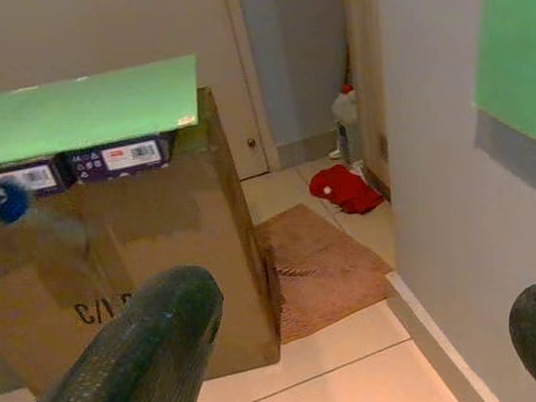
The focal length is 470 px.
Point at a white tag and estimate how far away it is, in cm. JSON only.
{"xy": [143, 152], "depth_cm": 67.1}
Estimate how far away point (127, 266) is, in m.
0.808
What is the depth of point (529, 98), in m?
0.446
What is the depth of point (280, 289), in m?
1.168
